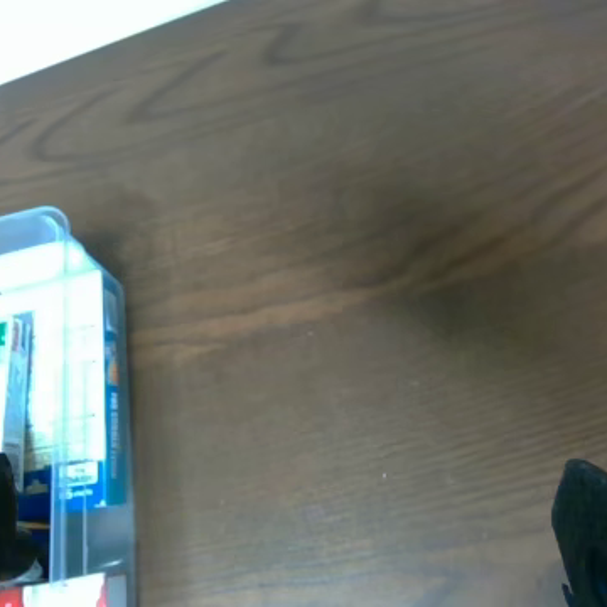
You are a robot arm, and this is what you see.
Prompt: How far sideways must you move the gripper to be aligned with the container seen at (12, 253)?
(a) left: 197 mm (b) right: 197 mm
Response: (a) left: 197 mm

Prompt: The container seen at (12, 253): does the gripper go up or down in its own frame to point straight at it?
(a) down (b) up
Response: (a) down

